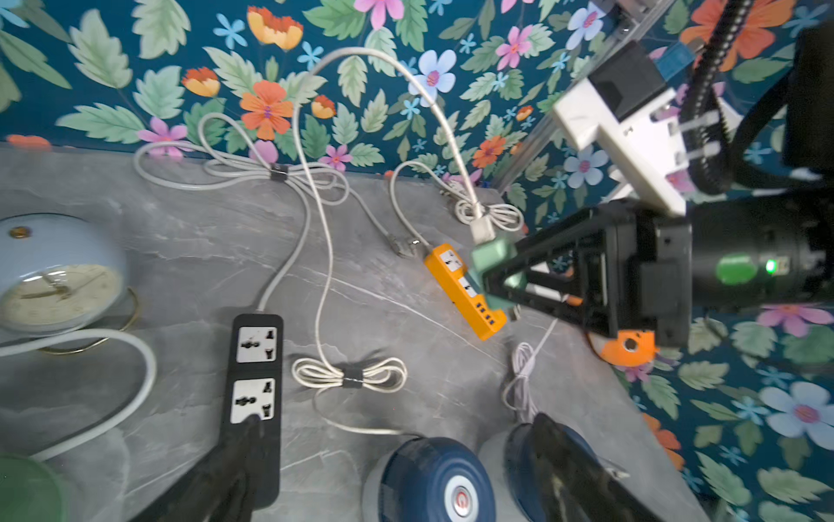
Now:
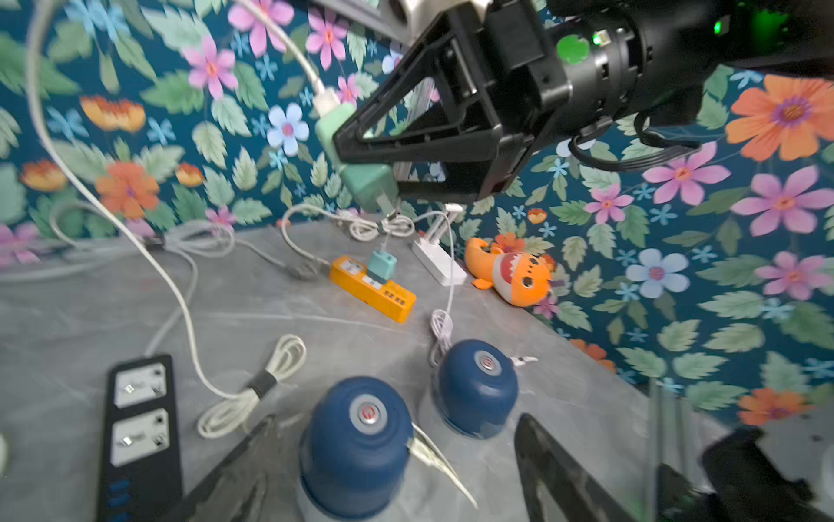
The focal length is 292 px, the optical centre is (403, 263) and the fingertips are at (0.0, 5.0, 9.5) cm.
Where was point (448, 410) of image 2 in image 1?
[518, 490]
